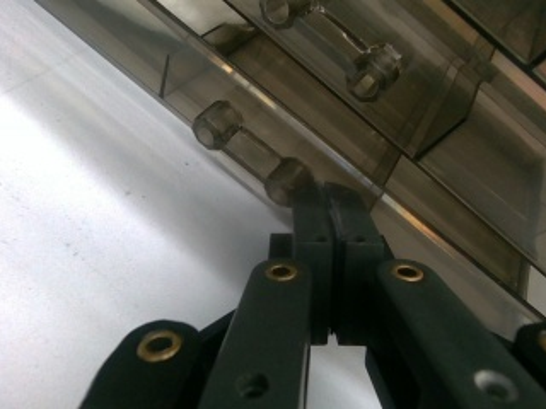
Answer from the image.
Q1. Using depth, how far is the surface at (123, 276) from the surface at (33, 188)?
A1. approx. 3.2cm

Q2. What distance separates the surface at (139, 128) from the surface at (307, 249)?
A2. approx. 7.0cm

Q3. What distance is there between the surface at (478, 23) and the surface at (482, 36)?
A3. approx. 0.3cm

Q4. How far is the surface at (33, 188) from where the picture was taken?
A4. approx. 9.6cm

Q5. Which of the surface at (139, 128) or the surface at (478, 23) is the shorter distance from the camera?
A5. the surface at (478, 23)

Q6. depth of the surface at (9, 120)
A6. approx. 10.2cm

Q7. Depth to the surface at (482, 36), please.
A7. approx. 7.2cm

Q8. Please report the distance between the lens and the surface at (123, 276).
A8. approx. 9.5cm

